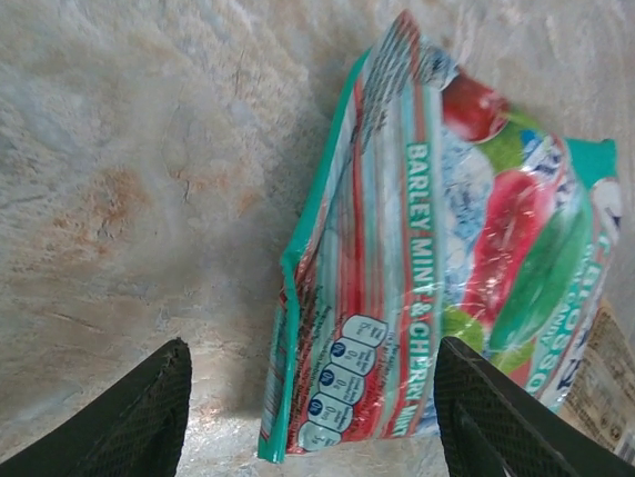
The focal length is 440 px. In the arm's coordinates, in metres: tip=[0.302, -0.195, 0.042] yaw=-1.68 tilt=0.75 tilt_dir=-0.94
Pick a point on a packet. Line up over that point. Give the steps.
Packet: at (455, 220)
Going straight down, the gripper lands at: (242, 328)
Error right in the picture ≈ 0.044 m
Error up in the picture ≈ 0.030 m
Picture right, in the arm's axes = (cos(yaw), sin(yaw)) = (cos(-1.68), sin(-1.68)) = (-0.109, -0.994)
Picture up, in the arm's axes = (-sin(yaw), cos(yaw)) = (0.994, -0.109)
Move = error right * picture right + error up * picture up = 0.044 * (-0.109, -0.994) + 0.030 * (0.994, -0.109) = (0.025, -0.047) m
New position = tip + move = (0.302, -0.195) + (0.025, -0.047) = (0.327, -0.242) m
Distance to move = sqrt(0.025^2 + (-0.047)^2) = 0.053 m
Already lined up (within 0.02 m)? 0.053 >= 0.02, so no
